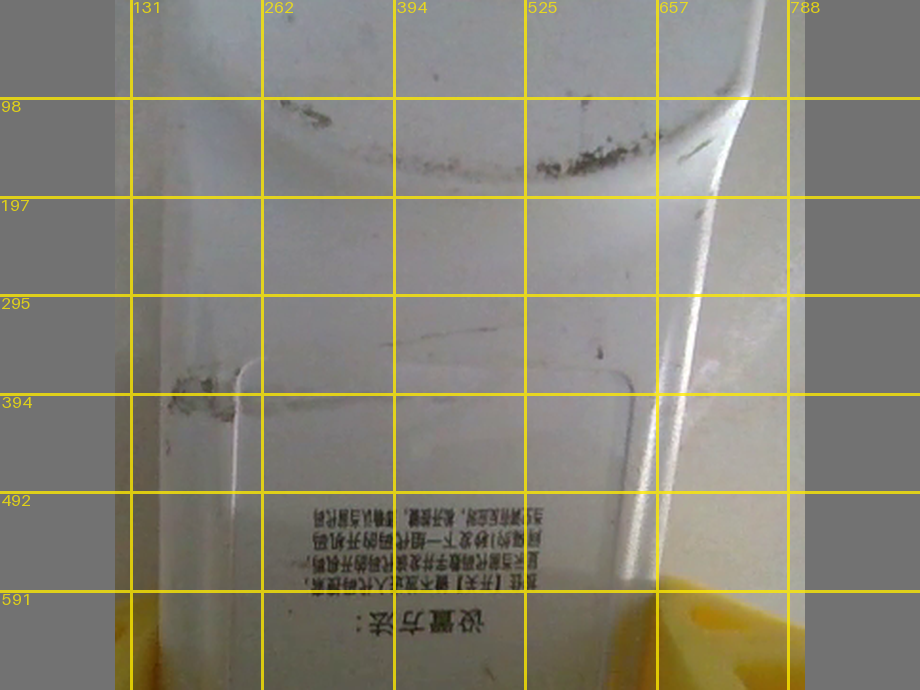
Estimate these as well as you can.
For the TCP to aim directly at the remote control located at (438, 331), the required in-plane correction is 3 mm to the right and 43 mm up.
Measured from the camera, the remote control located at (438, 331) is 71 mm away.
